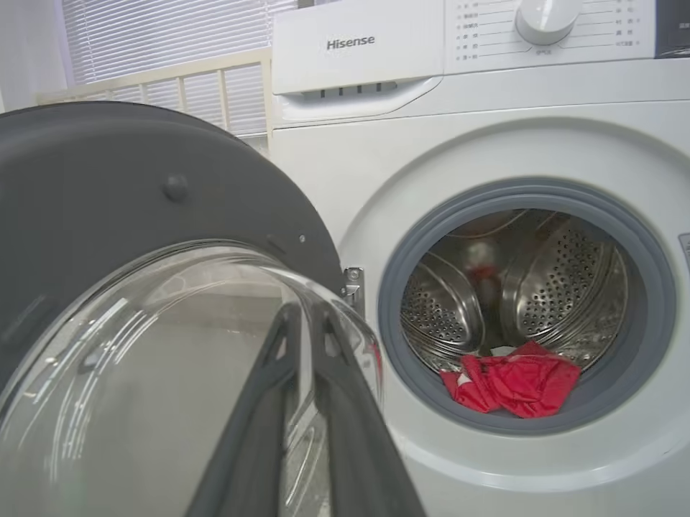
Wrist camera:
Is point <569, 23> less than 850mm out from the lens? yes
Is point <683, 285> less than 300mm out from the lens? no
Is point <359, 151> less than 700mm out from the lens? yes
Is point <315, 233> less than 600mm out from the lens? yes
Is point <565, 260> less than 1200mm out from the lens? yes
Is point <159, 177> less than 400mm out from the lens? yes
